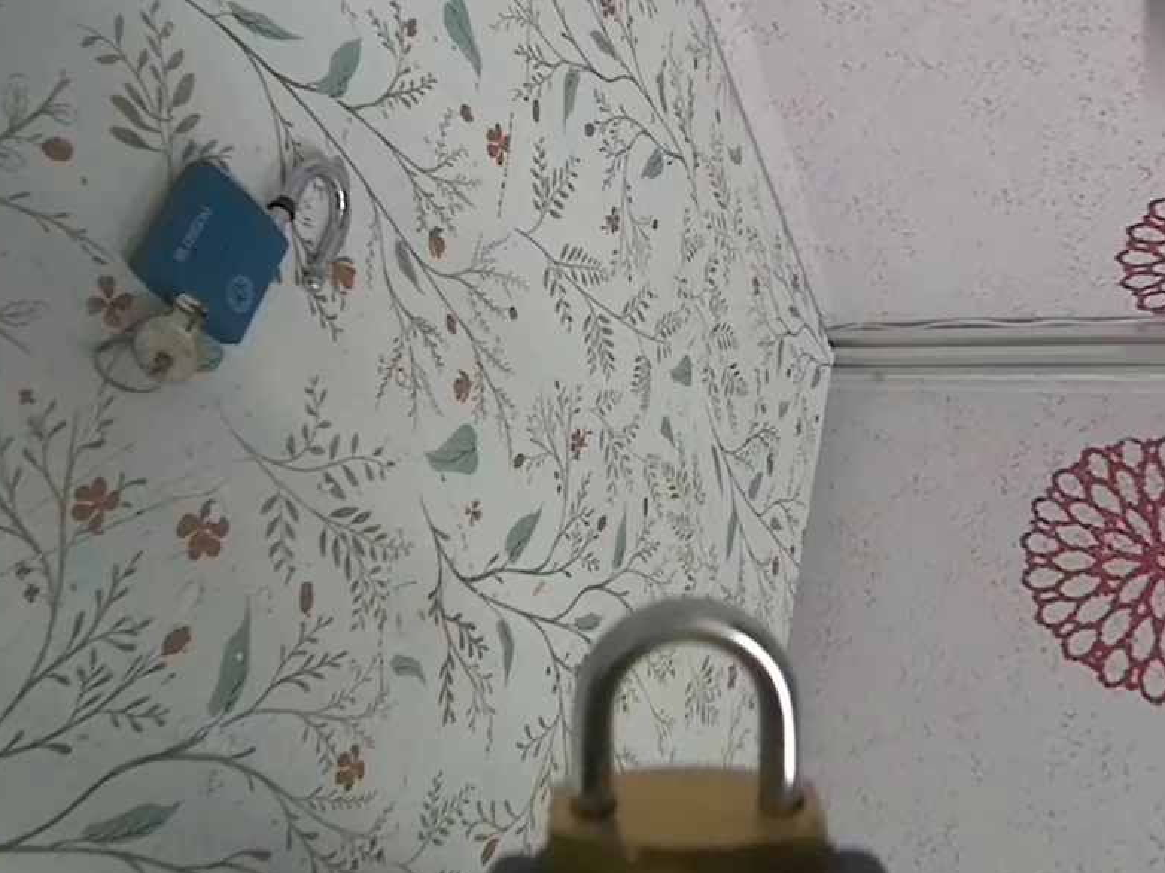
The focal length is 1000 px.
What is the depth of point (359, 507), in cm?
35.4
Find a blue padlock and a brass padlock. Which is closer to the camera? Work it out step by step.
Blue padlock: at (207, 255), depth ≈ 28.1 cm
Brass padlock: at (684, 851), depth ≈ 8.1 cm
Depths: 8.1 < 28.1
Closer to the camera: brass padlock
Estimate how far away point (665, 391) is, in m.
0.583
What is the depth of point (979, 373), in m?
0.913
